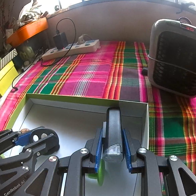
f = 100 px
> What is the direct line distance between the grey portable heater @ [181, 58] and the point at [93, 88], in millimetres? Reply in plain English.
Straight-line distance, the grey portable heater @ [181, 58] to the point at [93, 88]: 167 millimetres.
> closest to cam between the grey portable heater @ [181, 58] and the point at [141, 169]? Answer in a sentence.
Between the grey portable heater @ [181, 58] and the point at [141, 169], the one more in the foreground is the point at [141, 169].
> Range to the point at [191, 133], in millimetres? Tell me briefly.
The depth of the point at [191, 133] is 104 millimetres.
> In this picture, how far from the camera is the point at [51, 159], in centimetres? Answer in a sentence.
Measured from the camera, the point at [51, 159] is 6.5 centimetres away.
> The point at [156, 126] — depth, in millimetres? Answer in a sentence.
From the viewpoint of this photo, the point at [156, 126] is 130 millimetres away.
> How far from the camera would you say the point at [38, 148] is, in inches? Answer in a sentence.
From where the picture was taken, the point at [38, 148] is about 4.0 inches away.
